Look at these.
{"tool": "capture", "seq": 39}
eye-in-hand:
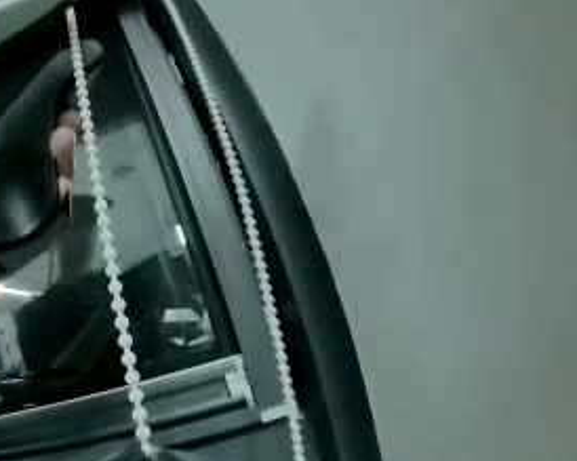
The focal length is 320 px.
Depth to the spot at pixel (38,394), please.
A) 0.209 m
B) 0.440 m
A
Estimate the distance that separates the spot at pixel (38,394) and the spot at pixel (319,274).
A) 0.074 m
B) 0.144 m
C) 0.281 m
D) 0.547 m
C
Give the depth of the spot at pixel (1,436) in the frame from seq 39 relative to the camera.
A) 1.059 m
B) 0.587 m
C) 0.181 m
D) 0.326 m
C
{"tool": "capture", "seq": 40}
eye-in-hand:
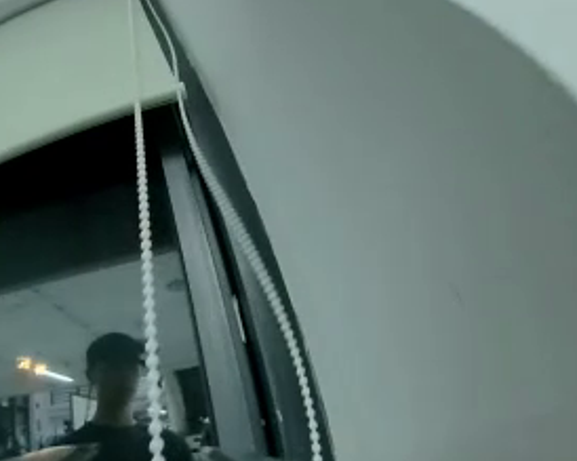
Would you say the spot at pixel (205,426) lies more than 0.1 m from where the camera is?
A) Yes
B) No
A
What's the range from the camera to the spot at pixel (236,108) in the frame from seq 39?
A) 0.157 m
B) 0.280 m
B
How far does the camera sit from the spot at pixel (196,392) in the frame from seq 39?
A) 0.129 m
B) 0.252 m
B
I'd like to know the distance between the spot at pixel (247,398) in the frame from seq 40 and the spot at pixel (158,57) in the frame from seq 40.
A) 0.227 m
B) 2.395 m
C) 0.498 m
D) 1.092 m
C
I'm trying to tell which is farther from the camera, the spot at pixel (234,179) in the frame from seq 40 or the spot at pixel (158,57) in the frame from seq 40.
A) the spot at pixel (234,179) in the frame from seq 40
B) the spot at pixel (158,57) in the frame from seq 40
B
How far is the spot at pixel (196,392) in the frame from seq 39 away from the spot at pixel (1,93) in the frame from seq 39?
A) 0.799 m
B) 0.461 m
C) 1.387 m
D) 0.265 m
D
